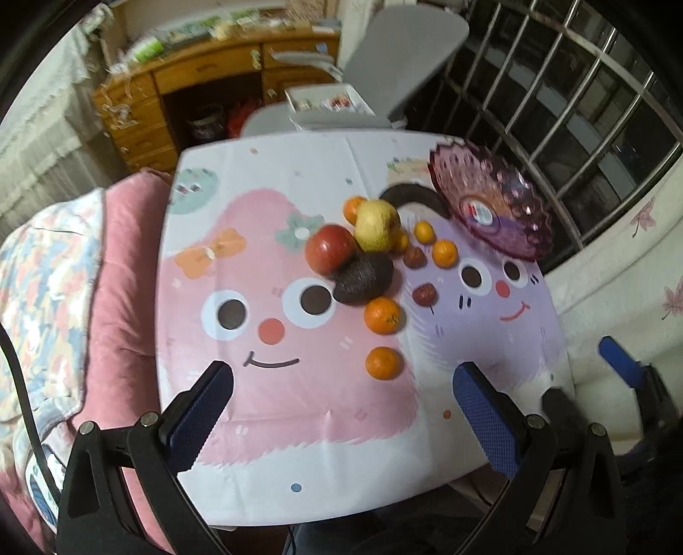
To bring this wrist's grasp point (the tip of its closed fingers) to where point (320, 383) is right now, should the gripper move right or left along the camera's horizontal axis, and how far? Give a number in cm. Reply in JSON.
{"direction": "left", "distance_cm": 2.4}

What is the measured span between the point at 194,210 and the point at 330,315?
28.5 centimetres

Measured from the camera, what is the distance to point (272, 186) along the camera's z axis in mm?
408

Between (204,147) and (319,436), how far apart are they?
56.3 centimetres

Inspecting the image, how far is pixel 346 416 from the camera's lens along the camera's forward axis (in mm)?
290

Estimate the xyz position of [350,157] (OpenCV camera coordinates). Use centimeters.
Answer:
(2.0, -25.3, 45.8)

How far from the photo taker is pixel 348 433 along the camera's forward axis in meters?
0.282

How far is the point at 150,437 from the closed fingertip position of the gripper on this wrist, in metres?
0.095

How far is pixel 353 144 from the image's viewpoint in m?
0.474

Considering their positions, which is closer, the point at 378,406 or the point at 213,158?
the point at 378,406

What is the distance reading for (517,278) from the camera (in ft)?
1.306

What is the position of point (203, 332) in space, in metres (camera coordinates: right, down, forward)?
(-0.178, 0.056, 0.307)

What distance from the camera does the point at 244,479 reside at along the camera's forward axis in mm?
243

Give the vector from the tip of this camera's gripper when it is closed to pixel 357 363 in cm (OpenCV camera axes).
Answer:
(2.2, 5.7, 18.6)

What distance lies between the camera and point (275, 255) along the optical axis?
361mm

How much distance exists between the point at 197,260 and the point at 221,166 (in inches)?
8.04

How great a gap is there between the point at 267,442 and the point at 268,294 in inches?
7.41

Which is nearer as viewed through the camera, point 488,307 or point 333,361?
point 333,361

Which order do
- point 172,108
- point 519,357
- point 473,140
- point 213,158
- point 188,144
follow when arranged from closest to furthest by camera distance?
point 519,357
point 213,158
point 473,140
point 172,108
point 188,144

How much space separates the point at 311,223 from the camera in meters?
0.387

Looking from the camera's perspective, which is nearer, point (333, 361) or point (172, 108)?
point (333, 361)

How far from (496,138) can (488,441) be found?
2.563 ft

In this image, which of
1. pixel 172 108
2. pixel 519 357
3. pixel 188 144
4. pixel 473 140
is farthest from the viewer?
pixel 188 144

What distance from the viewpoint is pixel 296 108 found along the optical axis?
0.771 metres

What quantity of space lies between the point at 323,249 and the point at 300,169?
0.713ft

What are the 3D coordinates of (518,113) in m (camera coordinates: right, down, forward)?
(0.460, -0.454, 0.443)

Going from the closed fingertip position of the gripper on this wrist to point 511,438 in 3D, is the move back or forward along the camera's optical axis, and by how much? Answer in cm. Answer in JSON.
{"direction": "back", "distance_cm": 7.0}
